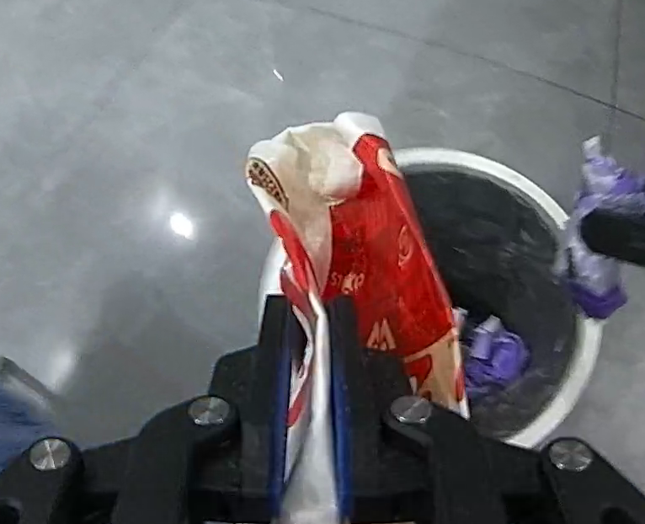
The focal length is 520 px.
distance from the wrapper located at <599, 280> to the round white trash bin located at <571, 366>? Report lengths in cm. 16.4cm.
What is the depth value of the round white trash bin located at <571, 366>? Report lengths in cm. 34.2cm.
what's the real distance the surface at <106, 41> to the surface at <433, 198>
Report lengths in cm. 74.6cm.
What's the camera's distance to the surface at <391, 56>? Report lengths in cm. 79.6cm.
For this photo, is the surface at <241, 463> or the wrapper located at <599, 280> closer to the camera? The surface at <241, 463>.
